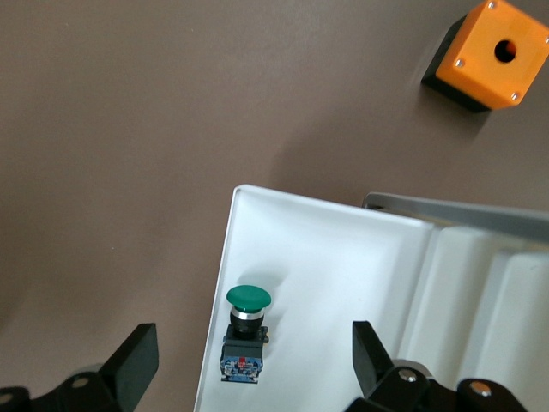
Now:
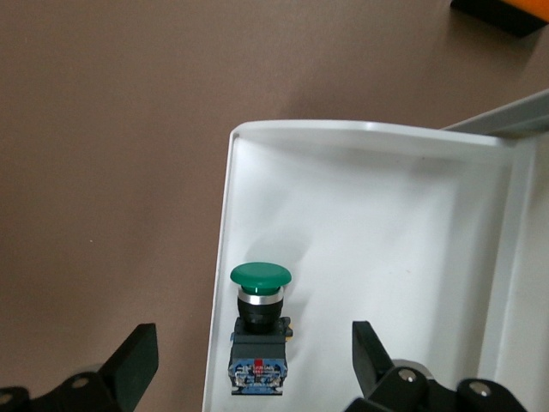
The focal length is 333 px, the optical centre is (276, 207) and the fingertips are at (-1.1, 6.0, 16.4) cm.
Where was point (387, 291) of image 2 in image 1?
[342, 313]
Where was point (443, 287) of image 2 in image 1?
[384, 313]
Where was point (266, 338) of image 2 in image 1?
[249, 343]
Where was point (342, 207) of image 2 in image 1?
[314, 249]
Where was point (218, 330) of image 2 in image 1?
[213, 331]
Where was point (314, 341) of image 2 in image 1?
[284, 345]
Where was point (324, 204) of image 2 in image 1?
[301, 246]
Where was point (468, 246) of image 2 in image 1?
[405, 285]
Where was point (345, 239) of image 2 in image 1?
[314, 273]
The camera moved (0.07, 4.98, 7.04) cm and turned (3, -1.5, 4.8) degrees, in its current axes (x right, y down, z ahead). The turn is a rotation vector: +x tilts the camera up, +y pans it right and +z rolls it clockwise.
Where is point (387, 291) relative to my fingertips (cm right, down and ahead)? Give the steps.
Same point in image 1: (342, 313)
Lens distortion: small
With the camera's turn undone = (342, 313) rotated by (-3, 1.5, -4.8) degrees = (362, 327)
Parallax in y = 327 − 291 = 36 px
Pixels from centre = 327 − 207 = 120 px
Depth = (focal length × move down − pixels from centre × move ahead) / parallax = (333 × 4.98 − 120 × 7.04) / 36 = (1658.34 − 844.8) / 36 = 813.54 / 36 = 22.6 cm
Right of the camera = (x − centre x) × depth / focal length = (387 − 276) × 22.6 / 333 = 7.5 cm
Down from the camera = (y − centre y) × depth / focal length = (291 − 207) × 22.6 / 333 = 5.7 cm
From the fingertips = (right, down, depth) − fingertips = (7.5, 5.7, 22.6) − (-1.1, 6.0, 16.4) = (8.6, -0.3, 6.2) cm
Between the fingers? no
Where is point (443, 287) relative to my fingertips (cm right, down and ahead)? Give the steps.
Same point in image 1: (384, 313)
Lens distortion: small
With the camera's turn undone = (384, 313) rotated by (-3, 1.5, -4.8) degrees = (405, 324)
Parallax in x = 405 − 443 = -38 px
Pixels from centre = 405 − 276 = 129 px
Depth = (focal length × move right − pixels from centre × move ahead) / parallax = (333 × 0.07 − 129 × 7.04) / (-38) = (23.31 − 908.16) / (-38) = -884.85 / (-38) = 23.3 cm
Right of the camera ≈ 11.8 cm
Down from the camera ≈ 5.7 cm
From the fingertips = (right, down, depth) − fingertips = (11.8, 5.7, 23.3) − (-1.1, 6.0, 16.4) = (12.9, -0.3, 6.9) cm
Between the fingers? no
